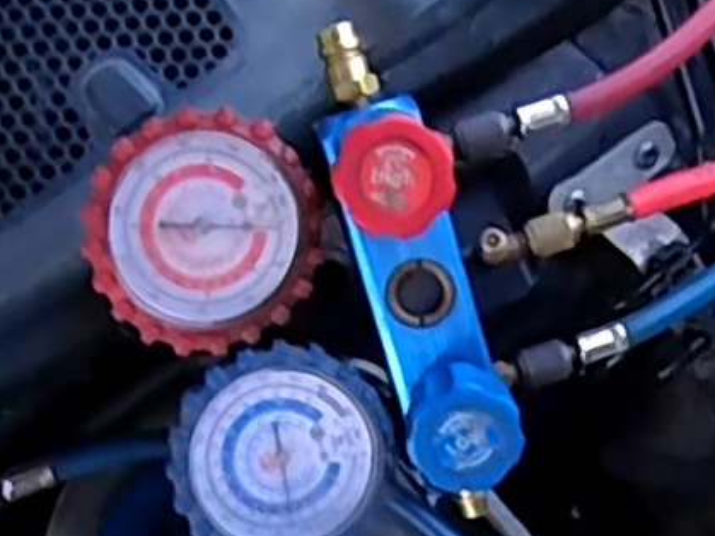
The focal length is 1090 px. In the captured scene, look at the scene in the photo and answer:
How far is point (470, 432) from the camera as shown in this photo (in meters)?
0.349

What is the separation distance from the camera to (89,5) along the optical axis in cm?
42.7

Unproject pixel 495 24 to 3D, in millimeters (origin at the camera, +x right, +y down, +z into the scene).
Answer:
(51, -90, 403)

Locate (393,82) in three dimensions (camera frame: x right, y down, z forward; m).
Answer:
(0.013, -0.069, 0.404)

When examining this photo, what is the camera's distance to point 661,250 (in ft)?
1.463

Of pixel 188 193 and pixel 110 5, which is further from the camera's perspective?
pixel 110 5

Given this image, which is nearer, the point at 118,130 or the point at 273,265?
the point at 273,265

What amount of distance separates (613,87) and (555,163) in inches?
2.68

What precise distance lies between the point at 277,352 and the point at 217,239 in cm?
4.3

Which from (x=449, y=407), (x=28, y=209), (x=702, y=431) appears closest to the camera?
(x=449, y=407)

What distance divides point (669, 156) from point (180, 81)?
206mm

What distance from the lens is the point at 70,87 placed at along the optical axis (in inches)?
16.68

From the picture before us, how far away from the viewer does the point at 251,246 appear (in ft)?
1.220

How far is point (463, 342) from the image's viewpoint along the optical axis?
37.7 cm

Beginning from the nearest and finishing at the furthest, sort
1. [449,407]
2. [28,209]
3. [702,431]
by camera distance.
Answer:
[449,407], [28,209], [702,431]

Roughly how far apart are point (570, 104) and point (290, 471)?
16.3 cm

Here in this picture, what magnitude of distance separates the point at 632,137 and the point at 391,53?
0.116 metres

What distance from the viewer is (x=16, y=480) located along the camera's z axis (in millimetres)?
396

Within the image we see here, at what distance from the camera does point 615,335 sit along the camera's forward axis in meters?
0.396

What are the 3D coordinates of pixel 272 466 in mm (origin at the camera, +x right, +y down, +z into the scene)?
(-30, 71, 386)

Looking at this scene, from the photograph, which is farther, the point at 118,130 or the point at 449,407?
the point at 118,130

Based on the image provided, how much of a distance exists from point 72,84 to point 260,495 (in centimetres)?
17.3

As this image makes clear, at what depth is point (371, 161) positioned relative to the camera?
0.333 metres
